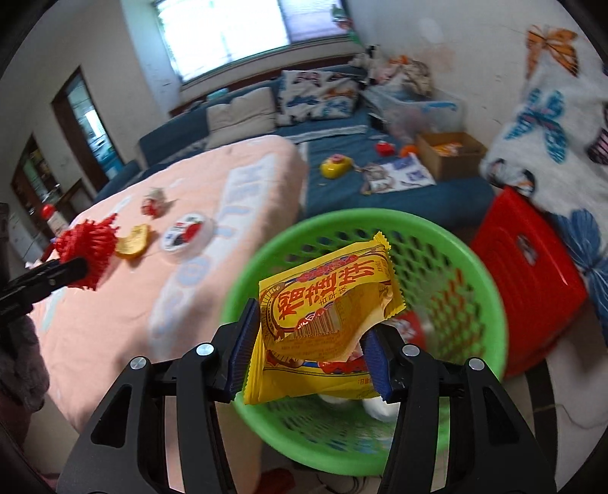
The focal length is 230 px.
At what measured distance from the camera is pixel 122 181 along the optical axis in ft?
5.40

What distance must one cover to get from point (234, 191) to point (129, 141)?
2567 mm

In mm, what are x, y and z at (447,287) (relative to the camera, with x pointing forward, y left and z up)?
(237, -167, -51)

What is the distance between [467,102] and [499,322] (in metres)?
0.98

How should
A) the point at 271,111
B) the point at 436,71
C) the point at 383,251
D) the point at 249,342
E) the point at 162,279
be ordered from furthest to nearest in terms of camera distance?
the point at 271,111 > the point at 436,71 > the point at 162,279 > the point at 383,251 > the point at 249,342

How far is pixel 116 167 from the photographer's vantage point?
272.4 centimetres

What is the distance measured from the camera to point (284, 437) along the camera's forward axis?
0.13 m

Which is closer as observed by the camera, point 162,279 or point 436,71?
point 162,279

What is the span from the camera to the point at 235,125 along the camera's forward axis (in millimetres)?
1620

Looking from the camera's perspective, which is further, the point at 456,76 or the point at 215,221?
the point at 456,76

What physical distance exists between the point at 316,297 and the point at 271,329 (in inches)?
0.99

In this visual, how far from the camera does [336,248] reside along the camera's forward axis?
0.30 meters

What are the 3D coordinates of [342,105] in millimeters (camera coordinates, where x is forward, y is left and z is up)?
(1438, -260, 993)

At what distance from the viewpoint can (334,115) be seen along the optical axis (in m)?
1.43

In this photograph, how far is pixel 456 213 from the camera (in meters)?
0.65

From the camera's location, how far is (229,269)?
0.846 feet

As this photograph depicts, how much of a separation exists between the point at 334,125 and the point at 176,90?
2050 mm

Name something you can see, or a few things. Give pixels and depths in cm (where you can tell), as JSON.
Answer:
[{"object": "red stool", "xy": [528, 255]}, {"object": "yellow wrapper", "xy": [327, 304], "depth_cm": 9.2}]
